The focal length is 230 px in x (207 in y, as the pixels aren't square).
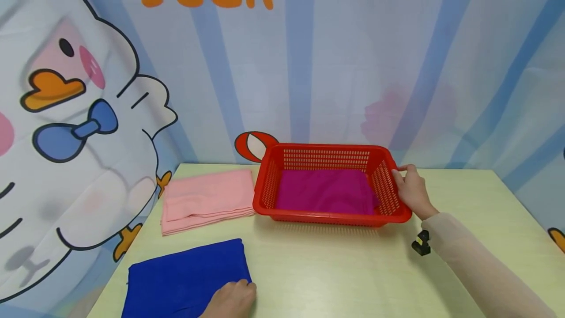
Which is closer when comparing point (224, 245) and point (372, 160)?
point (224, 245)

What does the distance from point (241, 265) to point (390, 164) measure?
0.452 m

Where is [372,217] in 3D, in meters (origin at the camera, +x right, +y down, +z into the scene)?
(0.195, 0.141, 0.500)

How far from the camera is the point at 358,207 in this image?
0.574m

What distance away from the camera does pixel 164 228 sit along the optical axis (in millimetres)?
582

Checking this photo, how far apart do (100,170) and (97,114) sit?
0.120 metres

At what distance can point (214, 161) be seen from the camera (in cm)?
77.3

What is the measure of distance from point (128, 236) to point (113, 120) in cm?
31.1

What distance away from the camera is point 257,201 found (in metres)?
0.526

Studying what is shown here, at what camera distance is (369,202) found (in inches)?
23.23

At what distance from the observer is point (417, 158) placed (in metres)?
0.695

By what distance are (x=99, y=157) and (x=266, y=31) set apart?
43.5cm

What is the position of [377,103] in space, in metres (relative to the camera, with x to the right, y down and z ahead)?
(0.235, -0.153, 0.571)

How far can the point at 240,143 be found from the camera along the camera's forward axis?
2.275 ft

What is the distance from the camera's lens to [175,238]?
0.563 m

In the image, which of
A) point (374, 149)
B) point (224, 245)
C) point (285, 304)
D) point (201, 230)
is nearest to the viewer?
point (285, 304)

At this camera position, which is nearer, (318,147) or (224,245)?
(224,245)

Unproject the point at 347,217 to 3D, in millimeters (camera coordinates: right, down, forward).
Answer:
(141, 143, 504)

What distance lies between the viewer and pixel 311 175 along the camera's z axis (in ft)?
2.133

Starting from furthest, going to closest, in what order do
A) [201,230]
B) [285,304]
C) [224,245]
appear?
[201,230]
[224,245]
[285,304]

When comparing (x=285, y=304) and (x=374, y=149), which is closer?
(x=285, y=304)

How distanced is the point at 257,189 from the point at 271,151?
146 millimetres

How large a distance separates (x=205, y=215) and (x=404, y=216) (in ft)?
1.565
